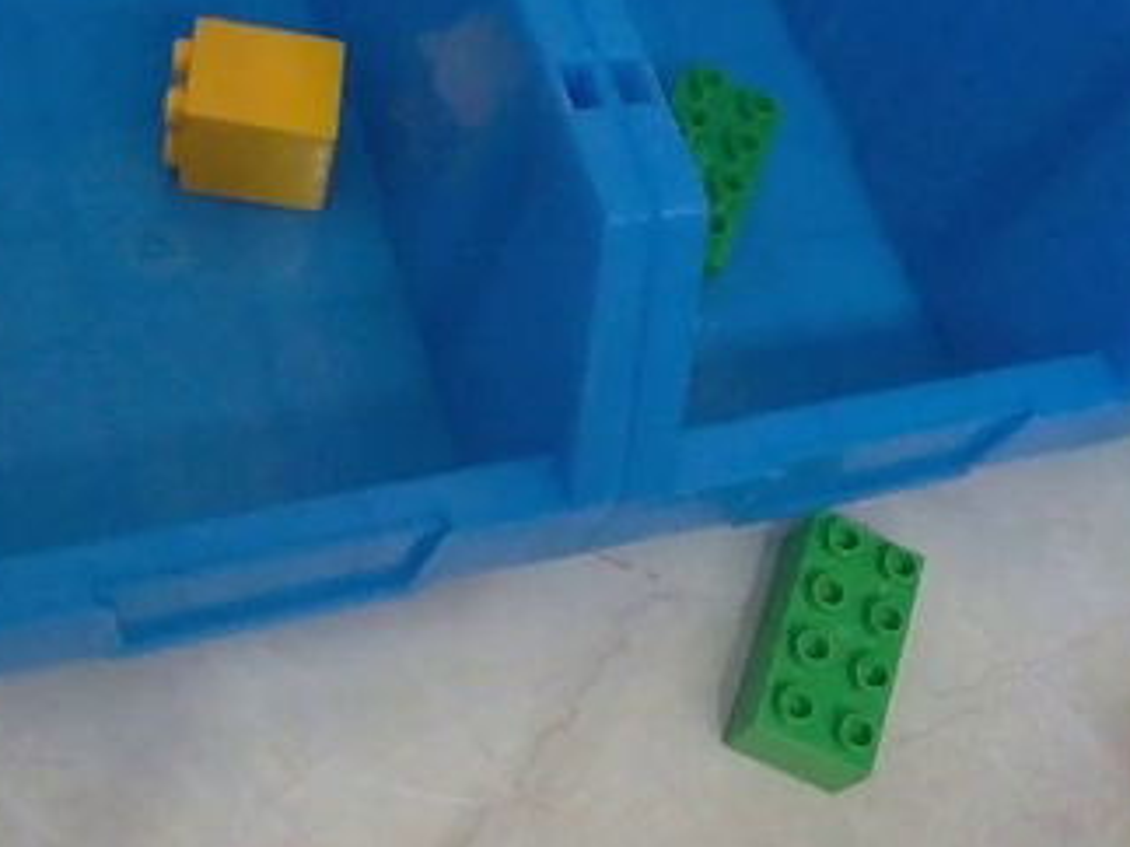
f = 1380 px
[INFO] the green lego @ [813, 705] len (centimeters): 6.4
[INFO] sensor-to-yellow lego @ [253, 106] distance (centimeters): 34.4
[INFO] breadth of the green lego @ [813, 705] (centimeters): 3.5
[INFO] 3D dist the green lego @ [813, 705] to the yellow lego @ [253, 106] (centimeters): 20.1
